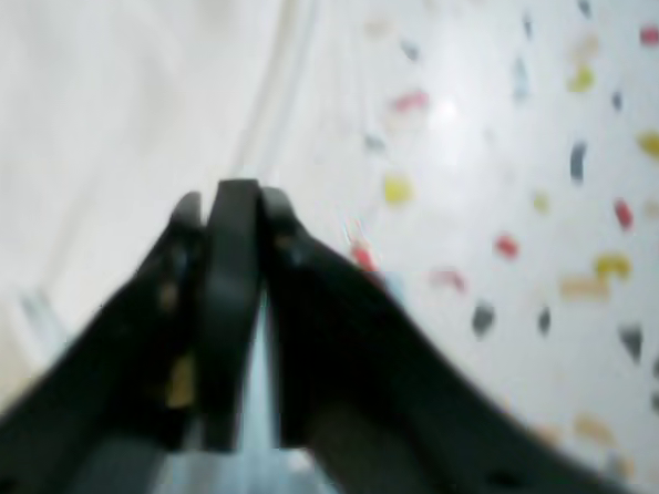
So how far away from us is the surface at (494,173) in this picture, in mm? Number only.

223

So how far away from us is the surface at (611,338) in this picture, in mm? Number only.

216

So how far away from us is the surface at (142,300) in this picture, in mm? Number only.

83

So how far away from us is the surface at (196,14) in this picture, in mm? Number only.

216

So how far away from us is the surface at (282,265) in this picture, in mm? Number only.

94

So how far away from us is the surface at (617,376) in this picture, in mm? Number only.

212

